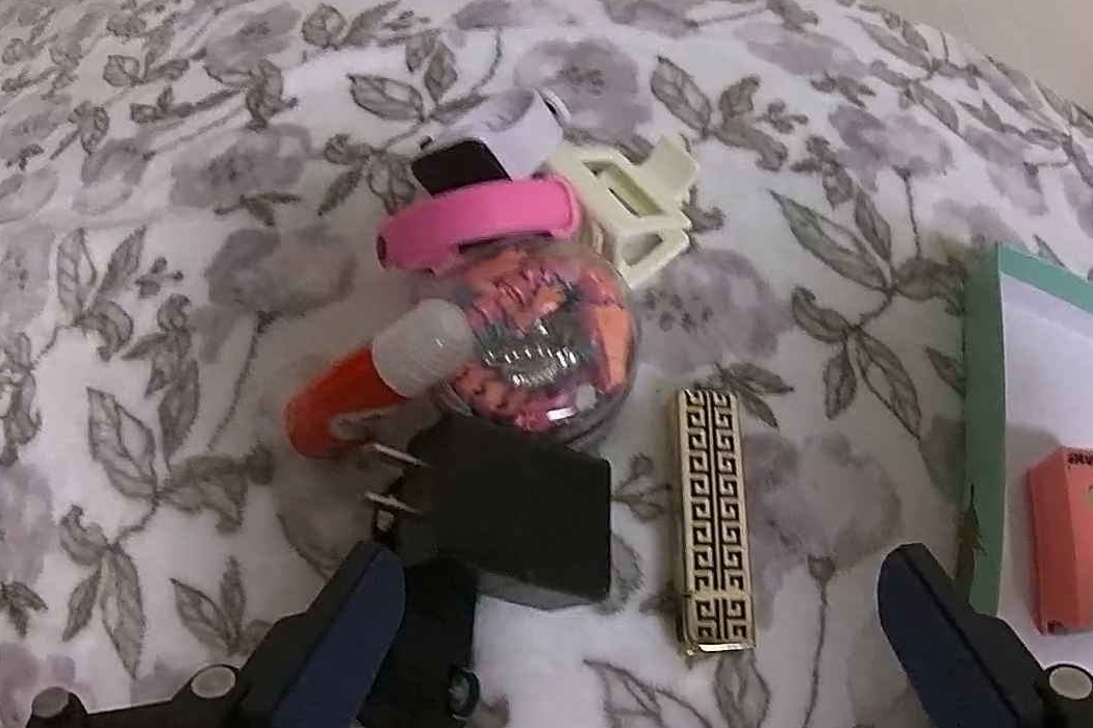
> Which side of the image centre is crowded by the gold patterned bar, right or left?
right
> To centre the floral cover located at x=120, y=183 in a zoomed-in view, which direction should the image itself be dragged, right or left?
right
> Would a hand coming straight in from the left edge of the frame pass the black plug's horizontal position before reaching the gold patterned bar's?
yes
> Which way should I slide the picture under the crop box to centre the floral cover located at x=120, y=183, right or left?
right
